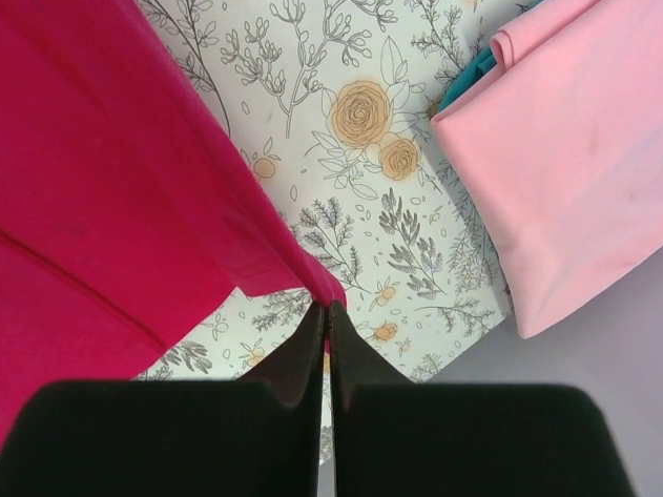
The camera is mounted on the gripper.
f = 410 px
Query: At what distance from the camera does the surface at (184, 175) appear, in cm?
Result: From where the picture was taken, the surface at (184, 175) is about 20.6 cm away.
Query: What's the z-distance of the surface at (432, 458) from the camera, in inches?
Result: Measured from the camera, the surface at (432, 458) is 1.2 in away.
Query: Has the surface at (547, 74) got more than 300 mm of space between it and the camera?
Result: no
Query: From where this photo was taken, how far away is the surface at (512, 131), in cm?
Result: The surface at (512, 131) is at a depth of 23.8 cm.
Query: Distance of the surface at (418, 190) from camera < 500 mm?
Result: yes
